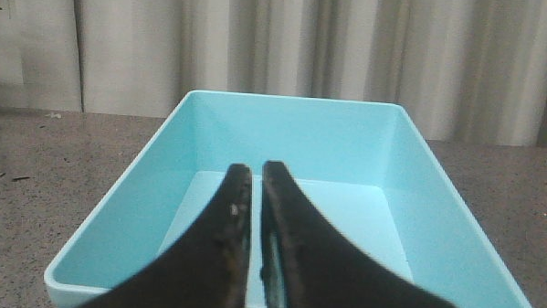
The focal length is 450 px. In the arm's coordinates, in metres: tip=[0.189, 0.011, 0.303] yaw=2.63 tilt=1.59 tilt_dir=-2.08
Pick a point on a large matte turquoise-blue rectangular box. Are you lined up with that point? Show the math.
Large matte turquoise-blue rectangular box: at (359, 157)
Going straight down, the gripper lands: below the image
Offset right in the image: about 0.144 m
Offset up in the image: about 0.364 m
Image right, in the arm's axes = (cos(yaw), sin(yaw)) = (cos(2.63), sin(2.63)) = (-0.872, 0.490)
Image up, in the arm's axes = (-sin(yaw), cos(yaw)) = (-0.490, -0.872)
Move = offset right * image right + offset up * image up = 0.144 * (-0.872, 0.490) + 0.364 * (-0.490, -0.872) = (-0.304, -0.247) m
Goal = tip + move = (0.189, 0.011) + (-0.304, -0.247) = (-0.115, -0.236) m
Length of the move = sqrt((-0.304)^2 + (-0.247)^2) = 0.392 m
Lined up (within 0.02 m)? 0.392 >= 0.02, so no
